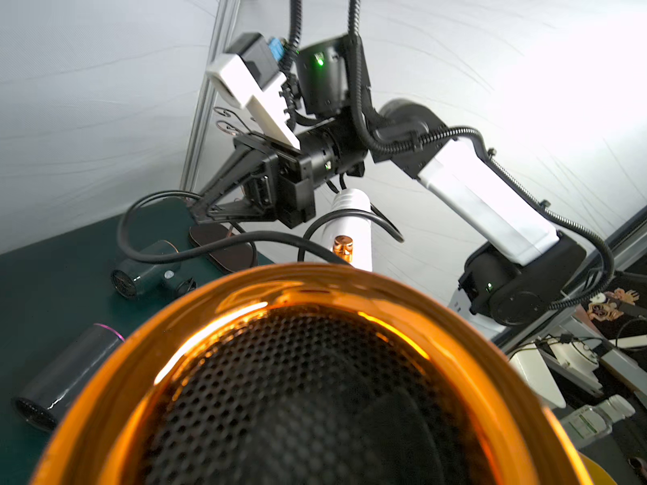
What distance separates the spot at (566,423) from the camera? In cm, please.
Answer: Around 78.6 cm.
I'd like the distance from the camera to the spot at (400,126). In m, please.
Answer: It's about 0.279 m away.
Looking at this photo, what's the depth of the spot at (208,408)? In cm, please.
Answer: The camera is 6.2 cm from the spot at (208,408).
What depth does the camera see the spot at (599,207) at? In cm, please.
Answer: Depth: 60.7 cm.
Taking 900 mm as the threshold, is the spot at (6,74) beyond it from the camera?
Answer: no
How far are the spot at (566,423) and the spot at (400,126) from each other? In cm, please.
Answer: Straight line: 94.5 cm.
